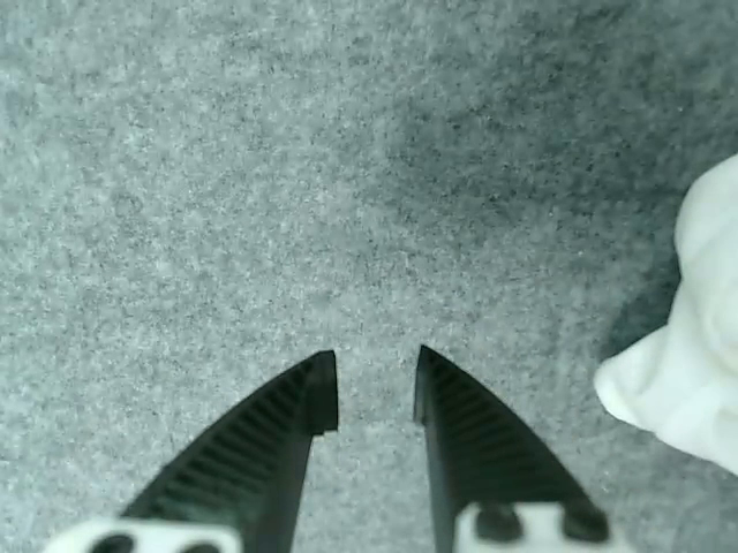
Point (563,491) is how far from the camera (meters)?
Around 0.083 meters.
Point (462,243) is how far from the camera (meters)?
Around 0.172 meters.
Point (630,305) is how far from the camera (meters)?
Around 0.172 meters.
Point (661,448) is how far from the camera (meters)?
Around 0.184 meters.
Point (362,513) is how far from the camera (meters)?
Around 0.205 meters.
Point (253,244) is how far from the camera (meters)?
Around 0.181 meters.
